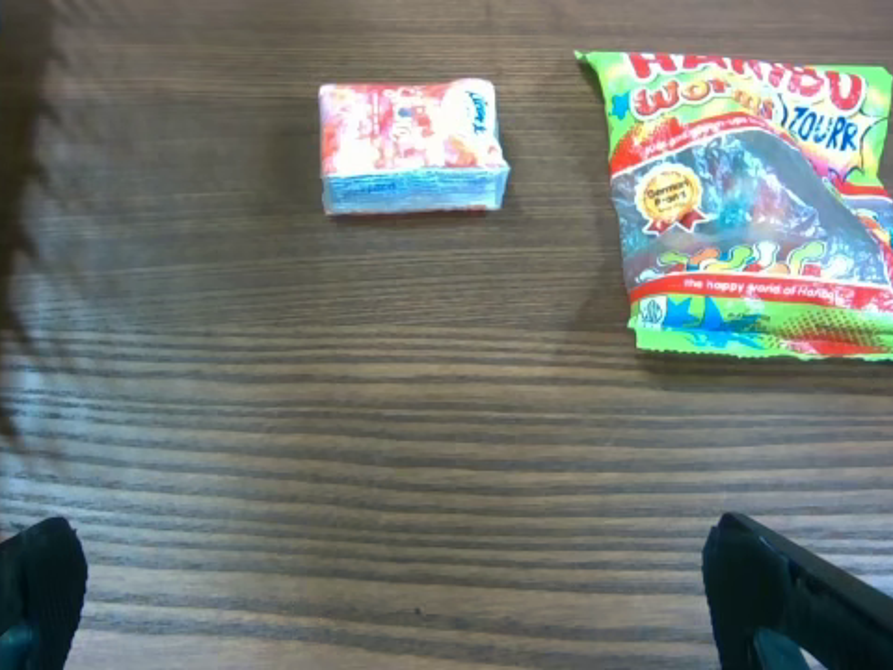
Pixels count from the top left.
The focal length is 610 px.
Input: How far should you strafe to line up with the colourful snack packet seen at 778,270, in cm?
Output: 13.3 to the right
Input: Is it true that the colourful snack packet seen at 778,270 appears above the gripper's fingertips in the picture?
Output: yes
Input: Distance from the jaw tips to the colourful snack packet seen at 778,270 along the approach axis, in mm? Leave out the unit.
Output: 128
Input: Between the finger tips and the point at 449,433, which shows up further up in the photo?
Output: the point at 449,433
